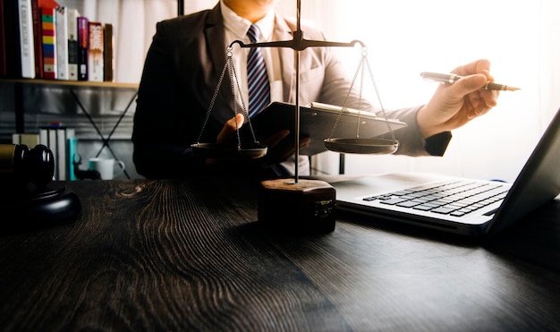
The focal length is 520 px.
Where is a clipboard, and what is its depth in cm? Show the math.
Position in the image: (318, 124)
Edges: (244, 124), (405, 124)
Span in pixels = 405 - 244 = 161 px
Real span ≈ 24.2 cm
Distance from the camera = focal length · real span / span in pixels = 520 · 24.2 / 161 = 78.2 cm
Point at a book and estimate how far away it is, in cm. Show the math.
Position in the image: (62, 42)
Edges: (61, 6), (62, 79)
Span in pixels = √((62 - 61)² + (79 - 6)²) = 73 px
Real span ≈ 23.4 cm
Distance from the camera = focal length · real span / span in pixels = 520 · 23.4 / 73 = 166.7 cm
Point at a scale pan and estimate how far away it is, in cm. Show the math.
Position in the image: (230, 150)
Edges: (192, 149), (266, 151)
Span in pixels = √((266 - 192)² + (151 - 149)²) = 74 px
Real span ≈ 8.4 cm
Distance from the camera = focal length · real span / span in pixels = 520 · 8.4 / 74 = 59.0 cm
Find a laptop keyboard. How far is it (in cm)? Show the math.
Position in the image: (445, 198)
Edges: (365, 200), (506, 192)
Span in pixels = √((506 - 365)² + (200 - 192)²) = 141 px
Real span ≈ 19.1 cm
Distance from the camera = focal length · real span / span in pixels = 520 · 19.1 / 141 = 70.4 cm
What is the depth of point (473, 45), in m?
1.358
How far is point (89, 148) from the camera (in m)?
2.144
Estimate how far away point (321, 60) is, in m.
1.499
